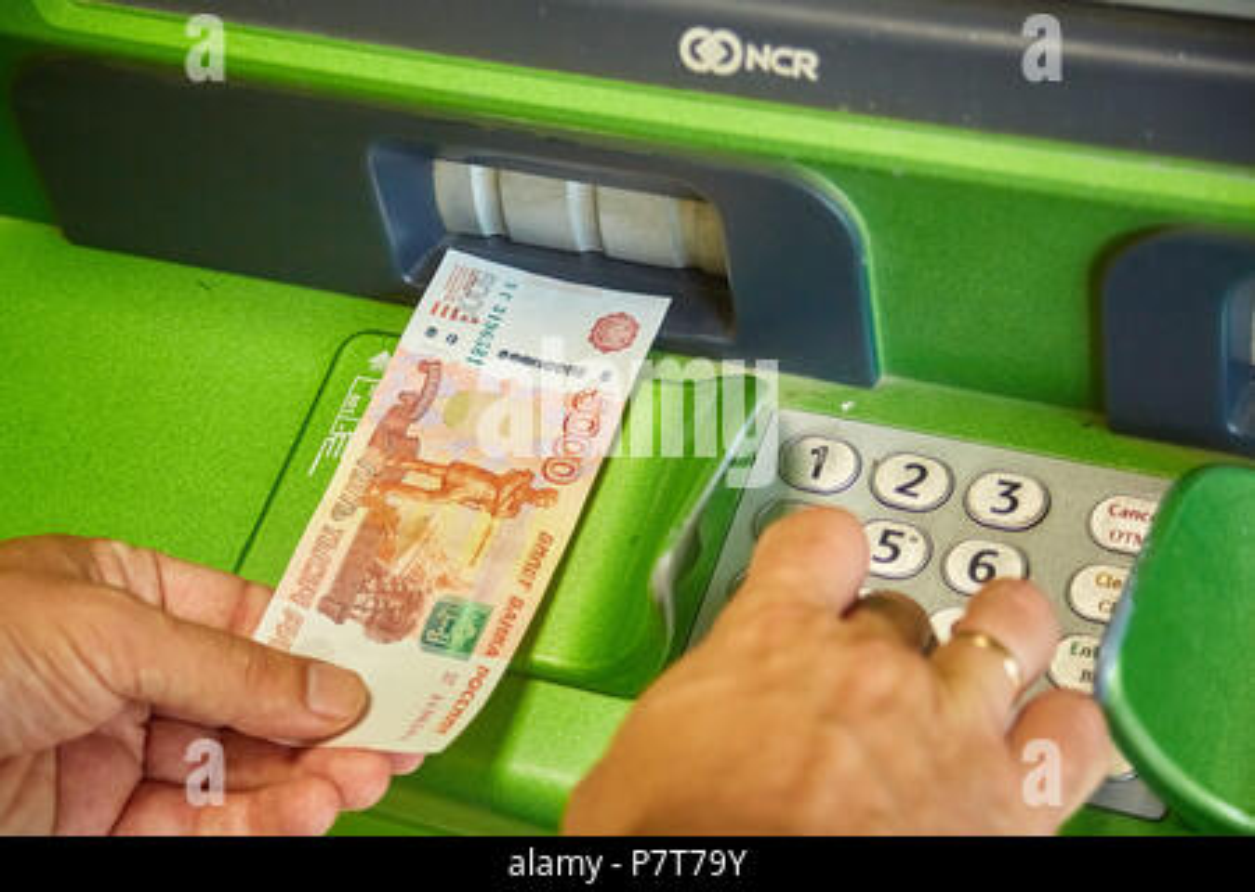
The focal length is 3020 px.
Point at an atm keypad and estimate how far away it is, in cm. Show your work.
Position in the image: (963, 531)
Edge pixels: (757, 458), (1119, 592)
Size in pixels = sqrt((1119 - 757)^2 + (592 - 458)^2) = 386 px
True size: about 10.8 cm
Distance = focal length * true size / size in pixels = 3020 * 10.8 / 386 = 84.5 cm
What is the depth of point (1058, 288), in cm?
82.4
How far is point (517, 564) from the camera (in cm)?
87.0
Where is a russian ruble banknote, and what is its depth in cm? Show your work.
Position in the image: (461, 491)
Edge pixels: (338, 742), (561, 285)
Size in pixels = sqrt((561 - 338)^2 + (742 - 285)^2) = 509 px
True size: about 15.0 cm
Distance = focal length * true size / size in pixels = 3020 * 15.0 / 509 = 89.0 cm
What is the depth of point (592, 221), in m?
0.89
